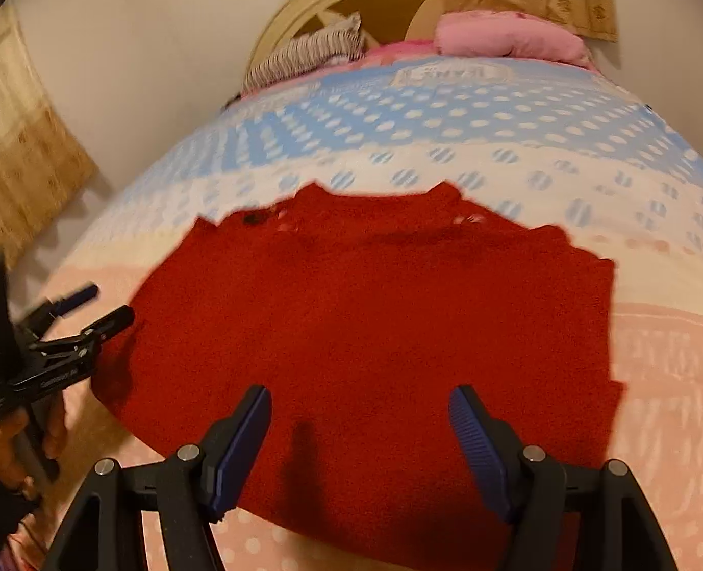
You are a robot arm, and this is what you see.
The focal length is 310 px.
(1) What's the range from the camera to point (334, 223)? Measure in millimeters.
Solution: 289 mm, roughly.
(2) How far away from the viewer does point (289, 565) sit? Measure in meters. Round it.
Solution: Its depth is about 0.11 m.
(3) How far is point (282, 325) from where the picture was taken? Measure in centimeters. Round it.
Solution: About 21 cm from the camera.
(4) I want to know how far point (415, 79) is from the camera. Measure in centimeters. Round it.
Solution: Approximately 62 cm.
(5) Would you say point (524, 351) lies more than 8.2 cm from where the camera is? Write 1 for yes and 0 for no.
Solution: 1
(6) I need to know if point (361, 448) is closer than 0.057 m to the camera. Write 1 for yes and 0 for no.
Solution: 0
